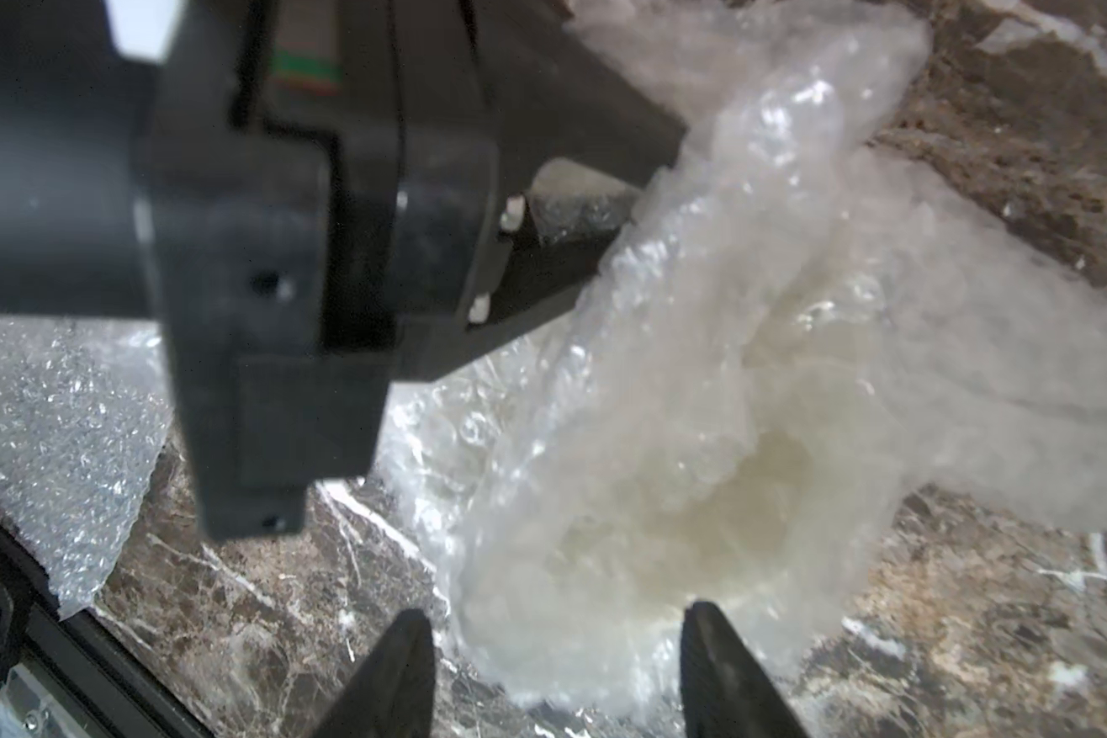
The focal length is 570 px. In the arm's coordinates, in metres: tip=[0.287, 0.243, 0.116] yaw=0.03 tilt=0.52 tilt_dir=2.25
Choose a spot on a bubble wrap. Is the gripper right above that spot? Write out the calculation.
Bubble wrap: pixel (34, 400)
Spot straight below the gripper: (660, 457)
Gap right in the image ≈ -0.330 m
Gap up in the image ≈ -0.004 m
Image right, in the arm's axes = (cos(yaw), sin(yaw)) = (cos(0.03), sin(0.03)) = (1.000, 0.030)
Image up, in the arm's axes = (-sin(yaw), cos(yaw)) = (-0.030, 1.000)
Move = gap right × image right + gap up × image up = -0.330 × (1.000, 0.030) + (-0.004) × (-0.030, 1.000) = (-0.330, -0.014) m
New position = tip + move = (0.287, 0.243) + (-0.330, -0.014) = (-0.043, 0.229) m
Length of the move = √((-0.330)² + (-0.014)²) = 0.330 m
Lined up (within 0.02 m)? 0.330 ≥ 0.02, so no
